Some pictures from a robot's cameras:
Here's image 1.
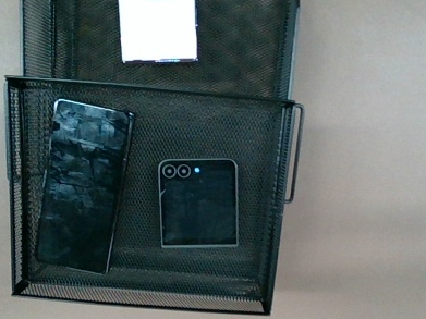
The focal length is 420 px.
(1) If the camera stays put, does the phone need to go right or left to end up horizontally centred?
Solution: right
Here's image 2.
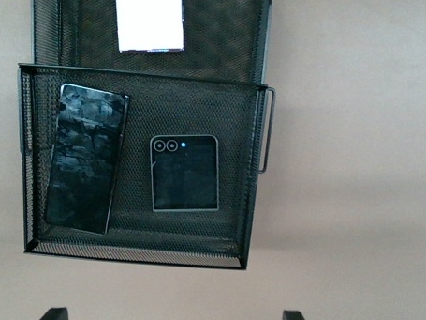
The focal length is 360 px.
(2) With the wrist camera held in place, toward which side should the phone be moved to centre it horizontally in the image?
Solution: right
